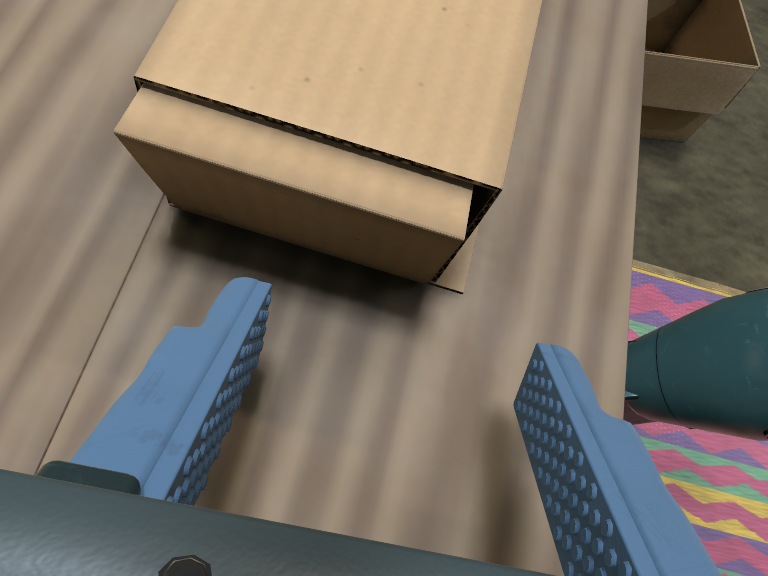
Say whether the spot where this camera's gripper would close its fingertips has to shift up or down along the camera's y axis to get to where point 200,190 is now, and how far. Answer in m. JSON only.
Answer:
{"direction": "up", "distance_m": 0.043}

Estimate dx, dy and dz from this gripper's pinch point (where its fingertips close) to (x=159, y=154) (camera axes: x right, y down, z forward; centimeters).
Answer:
(-6.1, -4.9, 0.0)

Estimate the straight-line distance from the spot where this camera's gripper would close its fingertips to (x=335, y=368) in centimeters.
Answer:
4.7

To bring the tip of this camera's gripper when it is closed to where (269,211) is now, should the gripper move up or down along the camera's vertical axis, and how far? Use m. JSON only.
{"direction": "up", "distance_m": 0.037}

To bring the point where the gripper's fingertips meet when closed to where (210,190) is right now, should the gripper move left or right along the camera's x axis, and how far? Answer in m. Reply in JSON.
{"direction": "left", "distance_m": 0.053}

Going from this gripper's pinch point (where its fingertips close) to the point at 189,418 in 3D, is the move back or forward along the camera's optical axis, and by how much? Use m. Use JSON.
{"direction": "back", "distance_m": 0.058}

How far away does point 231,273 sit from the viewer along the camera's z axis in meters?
0.201

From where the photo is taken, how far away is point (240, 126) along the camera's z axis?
152 millimetres

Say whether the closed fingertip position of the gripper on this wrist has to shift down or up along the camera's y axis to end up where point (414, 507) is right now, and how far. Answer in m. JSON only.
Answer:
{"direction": "down", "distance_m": 0.052}

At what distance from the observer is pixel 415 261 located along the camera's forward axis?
0.597 ft

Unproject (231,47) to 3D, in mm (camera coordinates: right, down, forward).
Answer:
(-40, -63, 156)

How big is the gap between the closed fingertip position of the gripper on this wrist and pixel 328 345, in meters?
0.050

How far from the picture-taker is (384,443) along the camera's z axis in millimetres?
187

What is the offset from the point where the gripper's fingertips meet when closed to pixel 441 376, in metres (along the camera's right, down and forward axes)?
(0.016, 0.015, 0.046)

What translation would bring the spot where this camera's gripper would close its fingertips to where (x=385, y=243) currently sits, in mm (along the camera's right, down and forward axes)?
(-3, -28, 20)

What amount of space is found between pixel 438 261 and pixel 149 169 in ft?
0.284

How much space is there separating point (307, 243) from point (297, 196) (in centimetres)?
4.8

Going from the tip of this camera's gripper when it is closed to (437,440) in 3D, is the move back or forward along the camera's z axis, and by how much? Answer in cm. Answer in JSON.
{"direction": "forward", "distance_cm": 3.8}

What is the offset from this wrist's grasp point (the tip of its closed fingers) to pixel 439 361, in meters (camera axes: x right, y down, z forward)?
(0.015, 0.010, 0.048)
